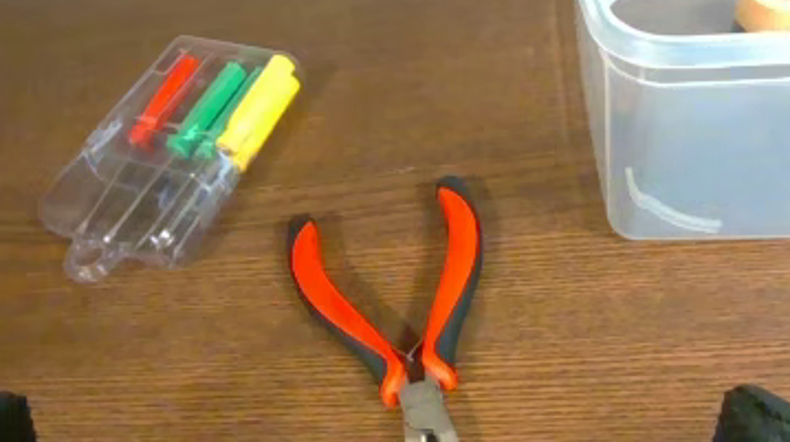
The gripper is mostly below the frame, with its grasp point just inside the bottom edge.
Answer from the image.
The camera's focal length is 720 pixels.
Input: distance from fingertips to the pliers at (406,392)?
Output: My estimate: 13.0 centimeters.
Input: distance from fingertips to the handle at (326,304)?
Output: My estimate: 15.0 centimeters.
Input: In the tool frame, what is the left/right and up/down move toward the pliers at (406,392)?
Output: Shift 0.9 centimeters right and 8.5 centimeters down.
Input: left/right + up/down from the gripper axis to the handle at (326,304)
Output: Shift 1.8 centimeters left and 7.5 centimeters down.
